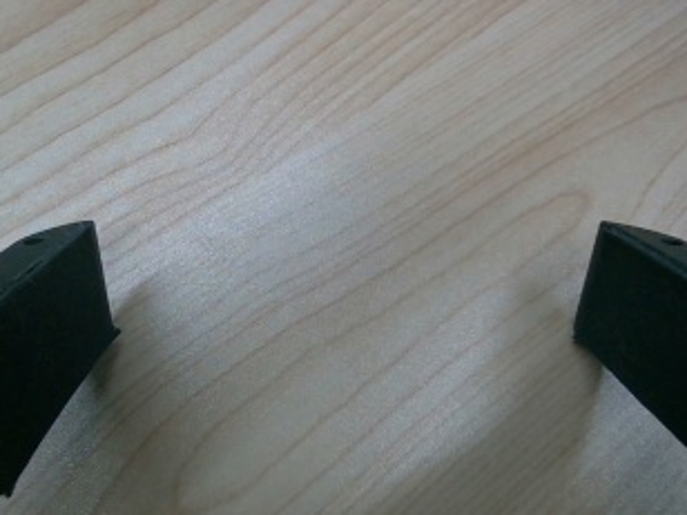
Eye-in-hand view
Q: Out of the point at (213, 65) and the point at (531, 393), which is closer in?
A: the point at (531, 393)
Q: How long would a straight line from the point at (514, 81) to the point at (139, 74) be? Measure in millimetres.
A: 96 mm
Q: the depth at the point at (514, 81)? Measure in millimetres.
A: 127 mm
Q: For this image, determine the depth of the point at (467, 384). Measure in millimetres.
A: 97 mm
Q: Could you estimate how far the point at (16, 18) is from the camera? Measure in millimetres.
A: 125 mm
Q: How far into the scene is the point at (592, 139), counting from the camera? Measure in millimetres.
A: 122 mm
